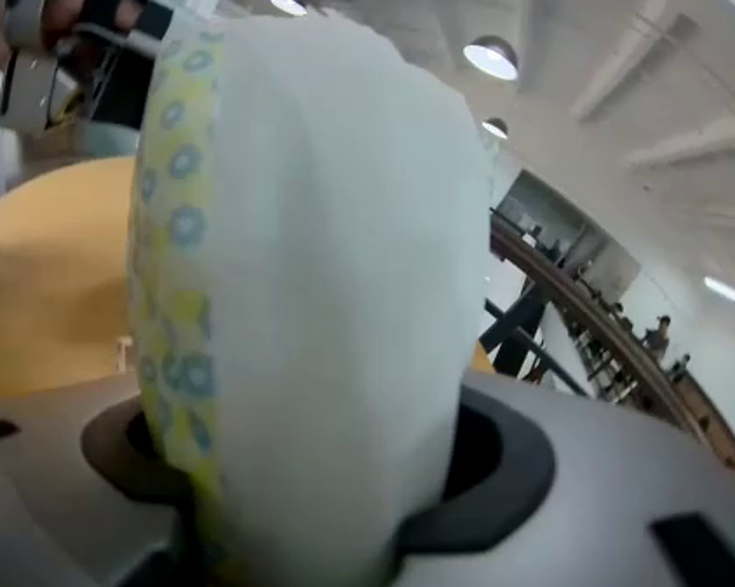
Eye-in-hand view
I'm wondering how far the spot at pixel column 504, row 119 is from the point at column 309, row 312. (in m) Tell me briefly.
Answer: Roughly 5.90m.
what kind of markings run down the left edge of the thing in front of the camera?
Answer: blue ring shapes on yellow
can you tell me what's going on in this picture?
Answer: a soft-looking white item with a patterned yellow edge is right up against the camera, between the dark parts of the gripper. behind it there's a tan rounded tabletop on the left, and a big indoor space with hanging lamps and people along a railing on the right.
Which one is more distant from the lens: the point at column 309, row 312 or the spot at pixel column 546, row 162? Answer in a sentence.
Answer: The spot at pixel column 546, row 162 is further.
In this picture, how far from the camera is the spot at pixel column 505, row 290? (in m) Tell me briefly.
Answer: Roughly 3.62m.
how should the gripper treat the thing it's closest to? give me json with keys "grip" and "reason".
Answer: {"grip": "gentle but steady", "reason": "it looks soft and could get squashed or creased"}
